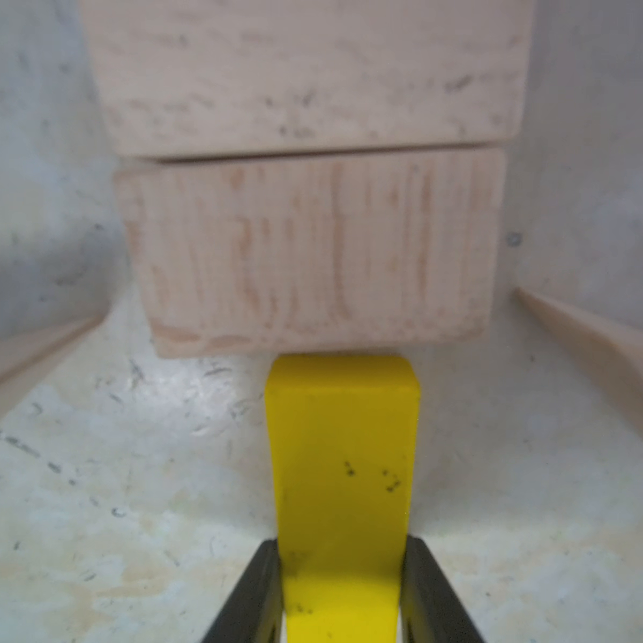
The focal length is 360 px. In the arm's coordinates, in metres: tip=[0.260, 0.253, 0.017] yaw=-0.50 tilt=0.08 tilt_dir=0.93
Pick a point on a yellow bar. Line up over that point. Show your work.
Yellow bar: pixel (343, 403)
Going straight down, the gripper lands at: (348, 535)
Error right in the picture ≈ -0.001 m
Error up in the picture ≈ 0.046 m
Picture right, in the arm's axes = (cos(yaw), sin(yaw)) = (cos(-0.50), sin(-0.50)) = (0.878, -0.479)
Picture up, in the arm's axes = (-sin(yaw), cos(yaw)) = (0.479, 0.878)
Move = error right × picture right + error up × picture up = -0.001 × (0.878, -0.479) + 0.046 × (0.479, 0.878) = (0.021, 0.041) m
New position = tip + move = (0.260, 0.253) + (0.021, 0.041) = (0.281, 0.294) m
Length of the move = √(0.021² + 0.041²) = 0.046 m
Lined up before moving (within 0.02 m)? 0.046 ≥ 0.02, so no
